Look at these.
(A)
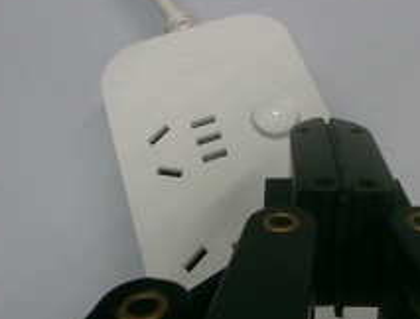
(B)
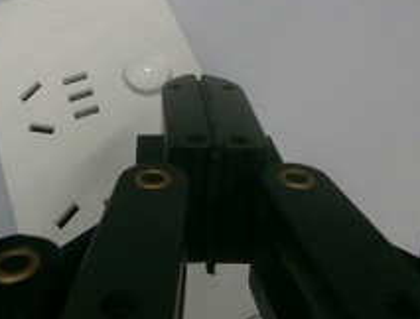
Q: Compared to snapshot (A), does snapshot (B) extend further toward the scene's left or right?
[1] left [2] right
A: [2]
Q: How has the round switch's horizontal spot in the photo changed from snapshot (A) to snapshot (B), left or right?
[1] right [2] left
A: [2]
